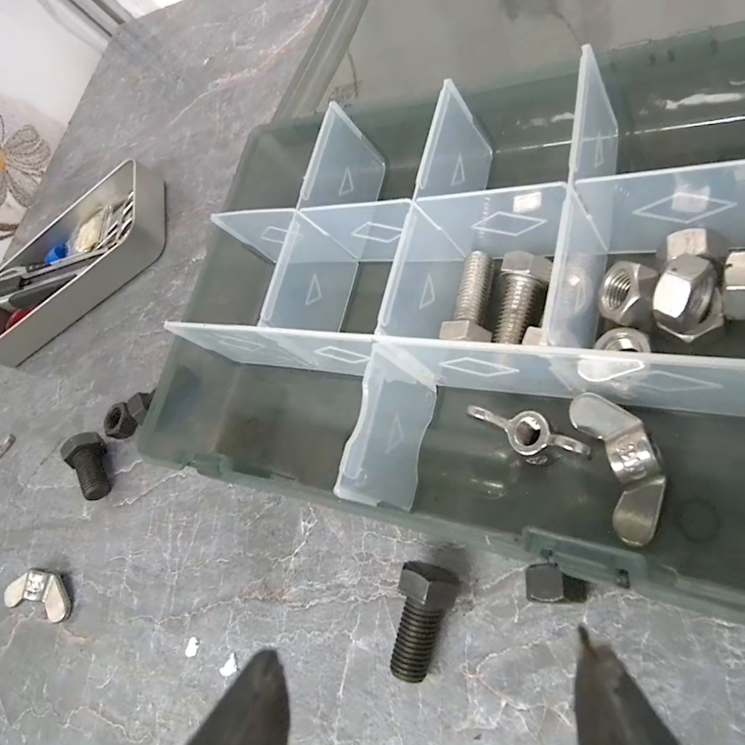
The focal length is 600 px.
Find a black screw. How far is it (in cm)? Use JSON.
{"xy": [82, 453], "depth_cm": 40.0}
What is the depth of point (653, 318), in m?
0.242
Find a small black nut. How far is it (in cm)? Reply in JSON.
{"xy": [550, 586], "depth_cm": 21.6}
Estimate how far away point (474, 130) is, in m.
0.308
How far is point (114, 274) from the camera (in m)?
0.470
